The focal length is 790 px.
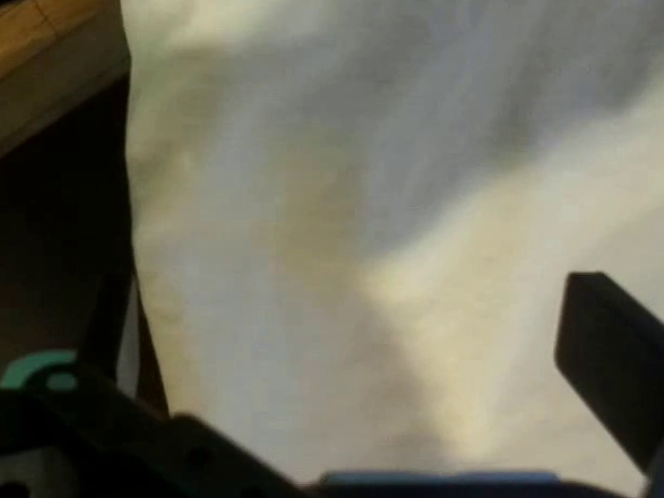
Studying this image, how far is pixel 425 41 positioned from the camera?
26.3cm

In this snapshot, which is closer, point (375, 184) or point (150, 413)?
point (150, 413)

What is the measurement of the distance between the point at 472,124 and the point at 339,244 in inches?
2.39

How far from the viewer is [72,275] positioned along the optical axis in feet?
0.930

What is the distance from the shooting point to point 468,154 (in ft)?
0.917

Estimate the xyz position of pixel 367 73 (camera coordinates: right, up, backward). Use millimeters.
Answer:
(11, 57, -261)

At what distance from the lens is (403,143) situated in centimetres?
27.3

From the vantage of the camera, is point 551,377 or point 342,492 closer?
point 342,492

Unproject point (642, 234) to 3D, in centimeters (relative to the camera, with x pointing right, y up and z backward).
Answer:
(10.7, 0.6, -29.8)

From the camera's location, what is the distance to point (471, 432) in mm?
299

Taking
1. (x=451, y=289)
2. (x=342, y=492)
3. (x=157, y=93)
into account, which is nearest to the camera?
(x=342, y=492)

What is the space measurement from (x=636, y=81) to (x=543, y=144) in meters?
0.038

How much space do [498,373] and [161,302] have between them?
0.401ft

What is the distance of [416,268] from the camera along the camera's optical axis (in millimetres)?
285

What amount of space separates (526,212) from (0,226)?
0.187 metres

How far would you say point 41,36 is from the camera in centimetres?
98.7

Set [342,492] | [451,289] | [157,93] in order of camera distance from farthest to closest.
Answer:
1. [451,289]
2. [157,93]
3. [342,492]

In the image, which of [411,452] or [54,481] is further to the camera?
[411,452]

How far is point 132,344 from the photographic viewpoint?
0.140 m

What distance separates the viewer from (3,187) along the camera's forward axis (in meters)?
0.272

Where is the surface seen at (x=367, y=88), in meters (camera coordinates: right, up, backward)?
(0.011, 0.053, -0.263)

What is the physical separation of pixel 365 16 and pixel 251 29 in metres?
0.037

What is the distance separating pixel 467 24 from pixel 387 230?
7.3 centimetres
